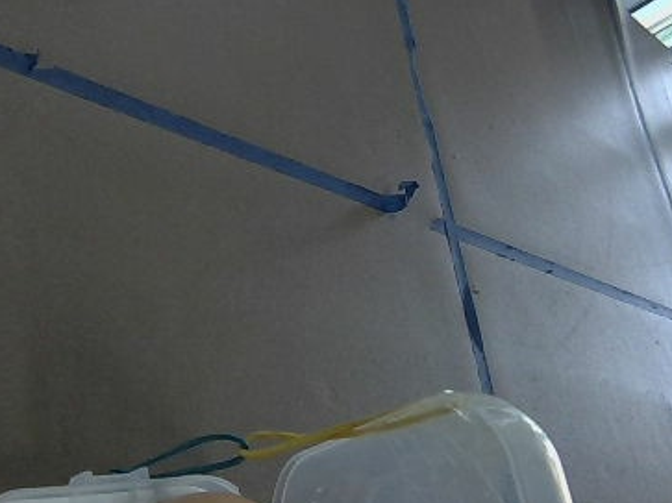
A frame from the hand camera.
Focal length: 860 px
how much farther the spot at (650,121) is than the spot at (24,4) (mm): 595
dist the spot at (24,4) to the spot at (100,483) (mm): 195
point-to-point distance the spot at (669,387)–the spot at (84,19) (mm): 515
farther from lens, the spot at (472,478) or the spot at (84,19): spot at (84,19)
